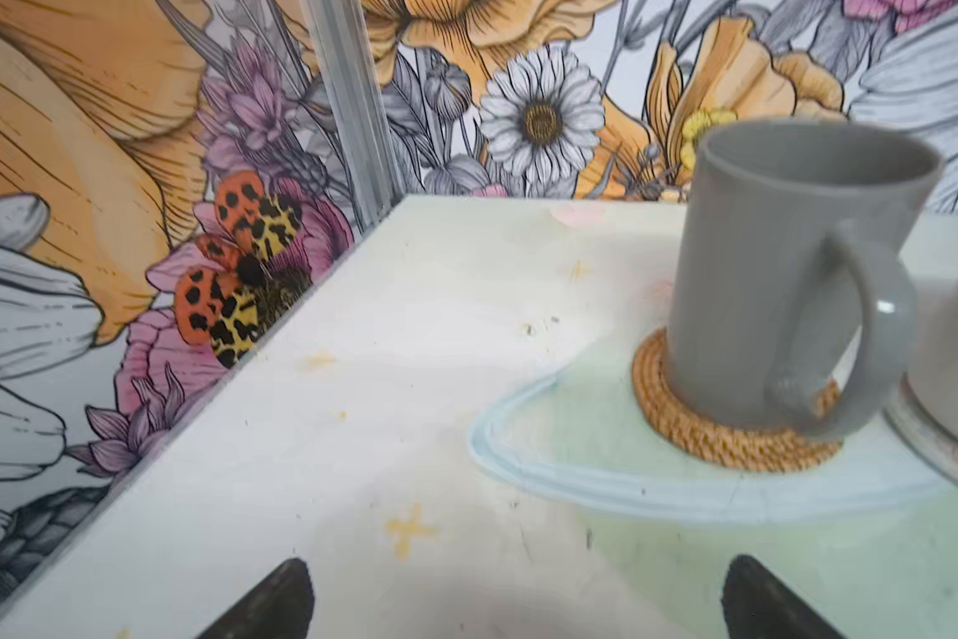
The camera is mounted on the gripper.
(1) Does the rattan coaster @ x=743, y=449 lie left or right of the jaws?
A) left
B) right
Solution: B
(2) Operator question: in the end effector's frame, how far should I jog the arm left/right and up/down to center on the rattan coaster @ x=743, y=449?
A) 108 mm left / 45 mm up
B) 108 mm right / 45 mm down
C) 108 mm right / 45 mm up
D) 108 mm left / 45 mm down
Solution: B
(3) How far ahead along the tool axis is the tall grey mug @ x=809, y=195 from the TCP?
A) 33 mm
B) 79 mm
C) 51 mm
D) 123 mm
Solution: B
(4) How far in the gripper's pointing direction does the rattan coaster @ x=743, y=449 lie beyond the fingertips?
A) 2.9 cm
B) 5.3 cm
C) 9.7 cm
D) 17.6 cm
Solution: C
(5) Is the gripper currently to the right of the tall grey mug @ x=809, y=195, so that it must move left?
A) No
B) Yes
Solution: A
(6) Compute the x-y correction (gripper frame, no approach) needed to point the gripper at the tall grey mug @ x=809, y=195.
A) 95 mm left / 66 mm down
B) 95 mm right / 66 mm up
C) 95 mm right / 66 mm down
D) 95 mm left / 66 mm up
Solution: B
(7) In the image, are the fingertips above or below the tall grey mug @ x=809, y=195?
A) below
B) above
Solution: A
